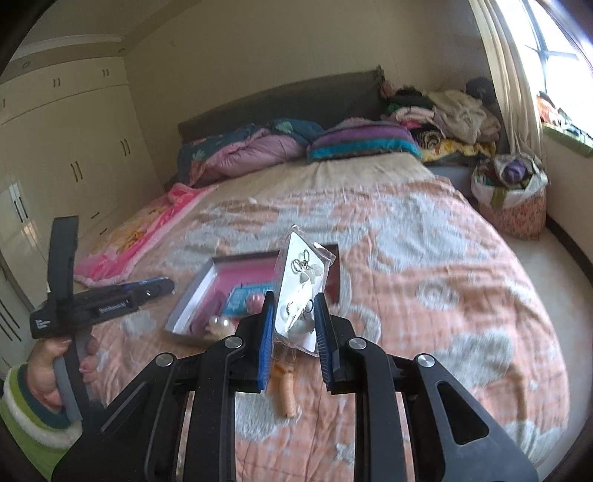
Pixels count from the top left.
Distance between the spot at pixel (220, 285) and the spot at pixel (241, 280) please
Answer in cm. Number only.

5.1

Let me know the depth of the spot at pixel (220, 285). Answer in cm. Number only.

48.0

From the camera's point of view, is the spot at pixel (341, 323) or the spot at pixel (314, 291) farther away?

spot at pixel (314, 291)

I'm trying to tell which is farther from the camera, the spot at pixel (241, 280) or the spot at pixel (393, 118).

spot at pixel (393, 118)

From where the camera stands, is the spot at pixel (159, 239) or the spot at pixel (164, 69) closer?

spot at pixel (159, 239)

